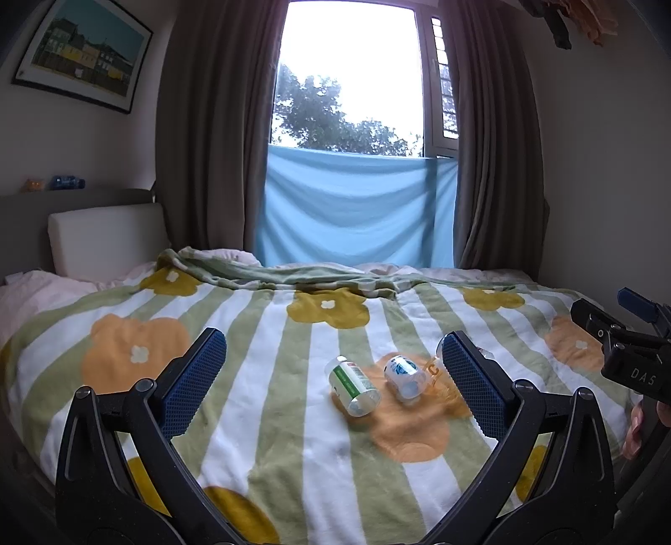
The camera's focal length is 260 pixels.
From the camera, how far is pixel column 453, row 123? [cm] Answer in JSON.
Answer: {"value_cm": 125.6}
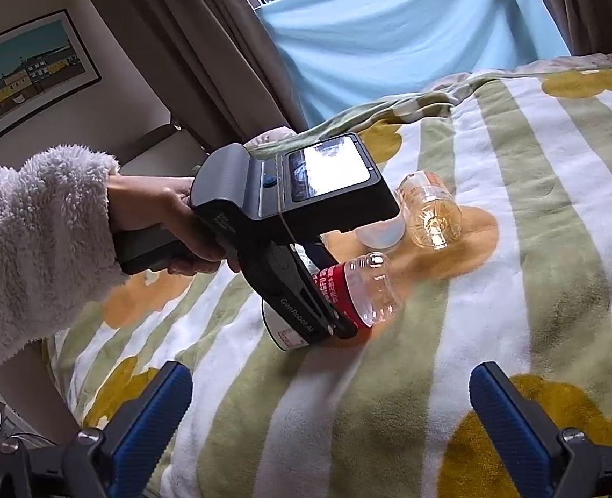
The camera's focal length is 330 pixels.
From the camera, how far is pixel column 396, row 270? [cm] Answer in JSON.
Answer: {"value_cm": 34.0}
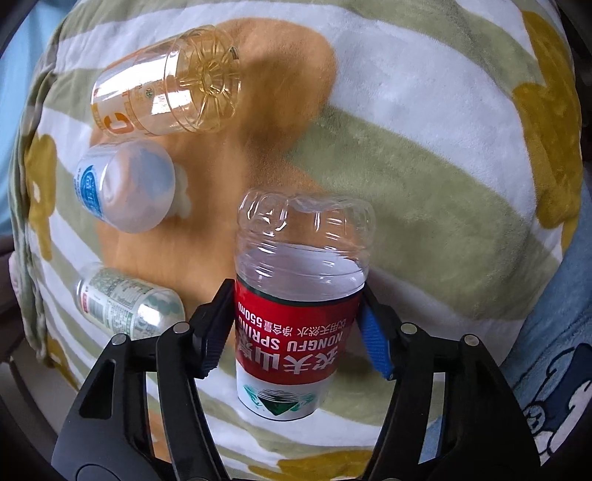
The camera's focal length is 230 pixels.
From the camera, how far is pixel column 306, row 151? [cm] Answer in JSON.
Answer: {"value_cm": 11.8}
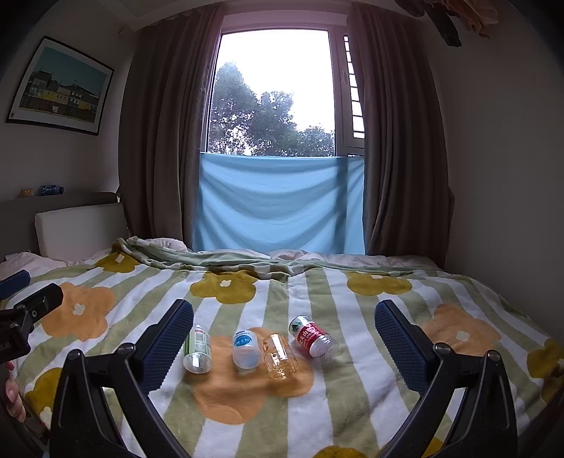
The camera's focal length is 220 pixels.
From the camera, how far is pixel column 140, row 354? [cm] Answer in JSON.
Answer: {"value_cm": 6.2}
